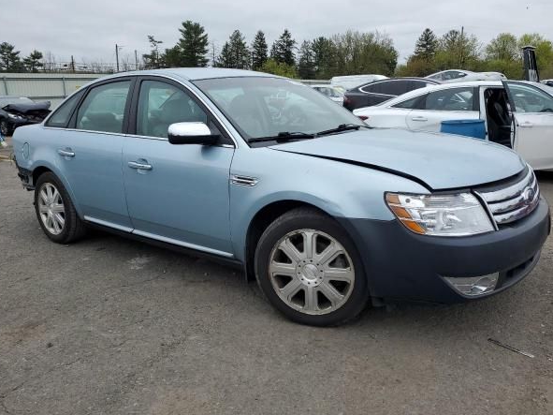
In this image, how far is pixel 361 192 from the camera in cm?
282

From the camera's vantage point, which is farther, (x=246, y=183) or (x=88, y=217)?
(x=88, y=217)

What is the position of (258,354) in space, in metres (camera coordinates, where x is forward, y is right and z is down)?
(2.89, -0.10, 0.81)

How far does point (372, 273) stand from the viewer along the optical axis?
112 inches

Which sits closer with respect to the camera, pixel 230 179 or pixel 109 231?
pixel 230 179

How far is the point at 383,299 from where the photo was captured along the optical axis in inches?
115

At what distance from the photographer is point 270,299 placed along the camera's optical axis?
10.7 ft

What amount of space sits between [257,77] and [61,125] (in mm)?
1955

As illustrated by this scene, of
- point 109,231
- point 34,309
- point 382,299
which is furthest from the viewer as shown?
point 109,231

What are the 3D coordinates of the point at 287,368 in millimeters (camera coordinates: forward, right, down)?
(2743, 59, 845)

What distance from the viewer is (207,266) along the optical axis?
426 centimetres

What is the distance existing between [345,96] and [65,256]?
8.95 meters

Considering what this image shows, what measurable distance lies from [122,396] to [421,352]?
1.59 metres

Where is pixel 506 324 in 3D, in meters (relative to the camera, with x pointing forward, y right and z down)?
(3.14, 1.38, 0.70)

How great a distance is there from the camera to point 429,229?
8.83 ft

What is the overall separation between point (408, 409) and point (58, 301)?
2506 mm

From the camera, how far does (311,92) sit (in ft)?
14.4

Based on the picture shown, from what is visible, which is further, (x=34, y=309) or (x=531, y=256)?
(x=34, y=309)

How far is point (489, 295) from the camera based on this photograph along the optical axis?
2.79 m

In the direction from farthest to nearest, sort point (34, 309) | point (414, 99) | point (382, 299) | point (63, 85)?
point (63, 85) > point (414, 99) > point (34, 309) > point (382, 299)

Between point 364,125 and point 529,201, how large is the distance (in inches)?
56.5

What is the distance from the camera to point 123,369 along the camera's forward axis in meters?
2.77

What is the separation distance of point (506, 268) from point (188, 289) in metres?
2.14
